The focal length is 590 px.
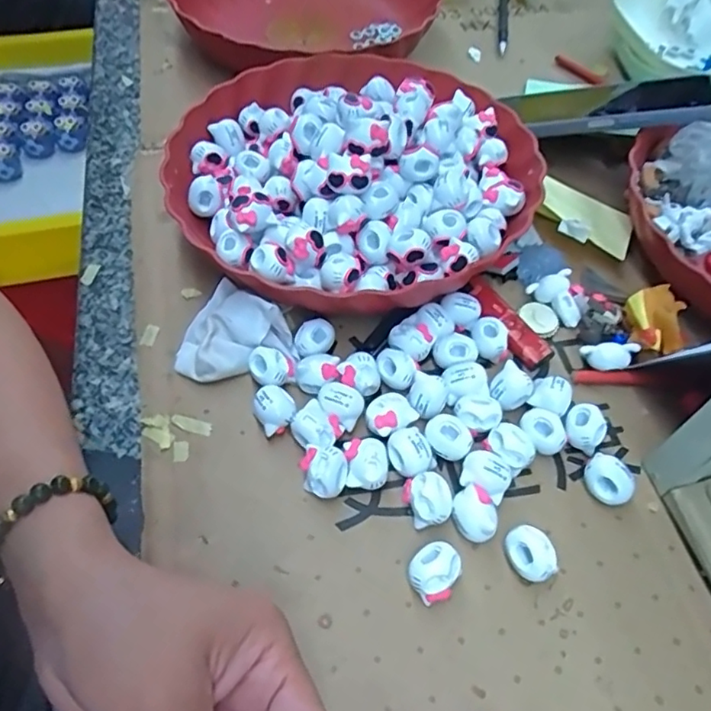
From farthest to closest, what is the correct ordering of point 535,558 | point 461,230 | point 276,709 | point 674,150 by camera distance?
point 674,150 → point 461,230 → point 535,558 → point 276,709

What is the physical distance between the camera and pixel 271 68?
1.454ft

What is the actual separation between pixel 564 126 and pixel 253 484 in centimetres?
33.4

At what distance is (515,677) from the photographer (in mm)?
261

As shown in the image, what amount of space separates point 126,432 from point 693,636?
30.2 cm

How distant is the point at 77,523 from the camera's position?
9.27 inches

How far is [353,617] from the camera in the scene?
270 millimetres

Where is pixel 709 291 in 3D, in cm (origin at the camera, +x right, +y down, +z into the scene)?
(20.7, -3.7, 34.3)

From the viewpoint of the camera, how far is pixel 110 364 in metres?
0.351

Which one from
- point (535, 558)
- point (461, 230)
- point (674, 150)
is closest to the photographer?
point (535, 558)

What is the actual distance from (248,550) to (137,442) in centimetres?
8.9

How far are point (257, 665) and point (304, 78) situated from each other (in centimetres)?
39.8

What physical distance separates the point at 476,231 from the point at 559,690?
0.243m

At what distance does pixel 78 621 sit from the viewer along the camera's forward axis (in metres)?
0.203

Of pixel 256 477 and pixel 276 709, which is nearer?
pixel 276 709

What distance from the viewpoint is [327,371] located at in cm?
32.5

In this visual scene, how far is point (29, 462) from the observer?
10.41 inches

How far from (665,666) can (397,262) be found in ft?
0.775

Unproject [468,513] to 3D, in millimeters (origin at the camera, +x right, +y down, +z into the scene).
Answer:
(55, 76, 286)

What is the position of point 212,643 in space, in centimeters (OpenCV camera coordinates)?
(-5.1, 10.2, 20.8)

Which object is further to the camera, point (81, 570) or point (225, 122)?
point (225, 122)

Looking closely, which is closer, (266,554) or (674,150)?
(266,554)

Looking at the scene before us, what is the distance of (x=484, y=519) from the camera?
0.918 ft
